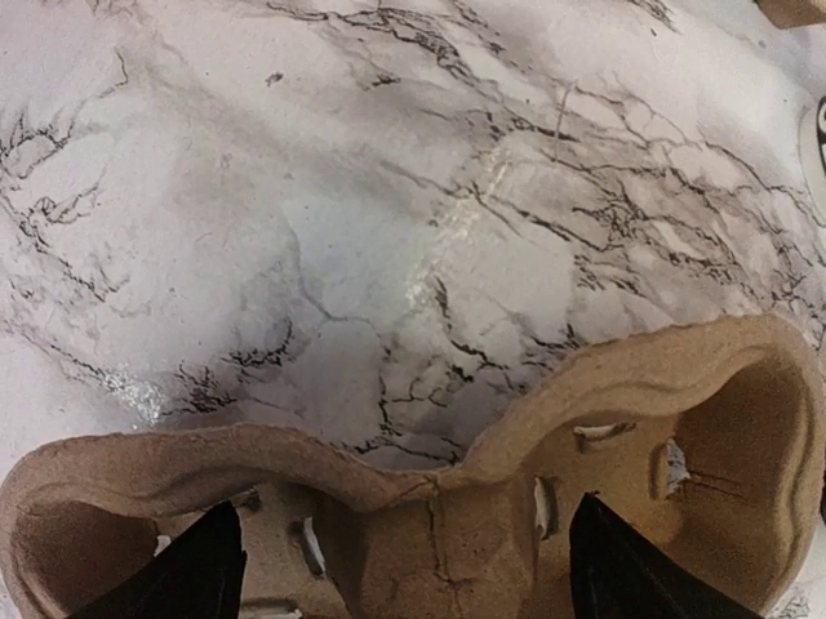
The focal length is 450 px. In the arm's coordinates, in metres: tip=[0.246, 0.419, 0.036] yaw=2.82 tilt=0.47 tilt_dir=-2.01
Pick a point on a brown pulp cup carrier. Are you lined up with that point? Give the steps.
Brown pulp cup carrier: pixel (741, 540)
Spot straight below the gripper: (401, 493)
Gap right in the image ≈ 0.100 m
Gap up in the image ≈ -0.019 m
Image right, in the arm's axes = (cos(yaw), sin(yaw)) = (cos(2.82), sin(2.82)) = (-0.949, 0.316)
Image up, in the arm's axes = (-sin(yaw), cos(yaw)) = (-0.316, -0.949)
Move = gap right × image right + gap up × image up = 0.100 × (-0.949, 0.316) + (-0.019) × (-0.316, -0.949) = (-0.089, 0.050) m
Goal = tip + move = (0.246, 0.419) + (-0.089, 0.050) = (0.157, 0.469) m
Distance to move = √((-0.089)² + 0.050²) = 0.102 m
Lined up (within 0.02 m)? 0.102 ≥ 0.02, so no
